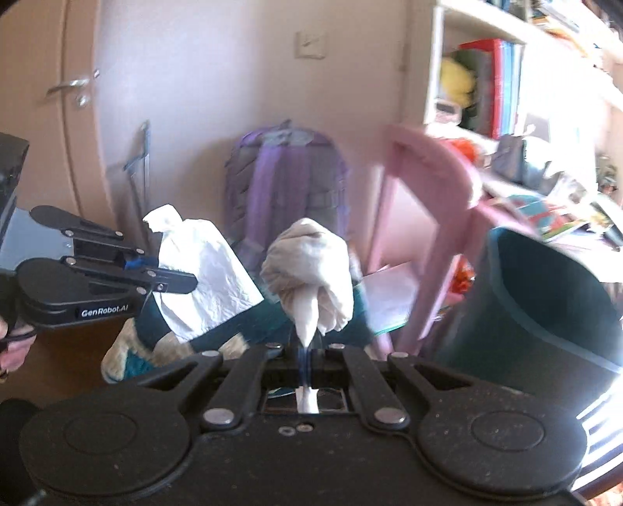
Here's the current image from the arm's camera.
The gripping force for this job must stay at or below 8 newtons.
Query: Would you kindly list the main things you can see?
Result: Grippers, white crumpled items, backpack, chair, bin, shelves, door.
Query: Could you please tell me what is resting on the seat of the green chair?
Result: The chair is actually pink, not green.
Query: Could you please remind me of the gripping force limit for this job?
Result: 8 newtons
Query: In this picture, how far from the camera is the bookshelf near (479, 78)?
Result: 20.6 in
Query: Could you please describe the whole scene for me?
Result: A black gripper in the foreground holds a crumpled white item, while another gripper at the left holds a second white piece. Behind them are a grey and purple backpack against the wall, a pink chair and a dark teal bin tilted on its side. A door is at the left, and shelves with books and a cluttered desk are at the right.
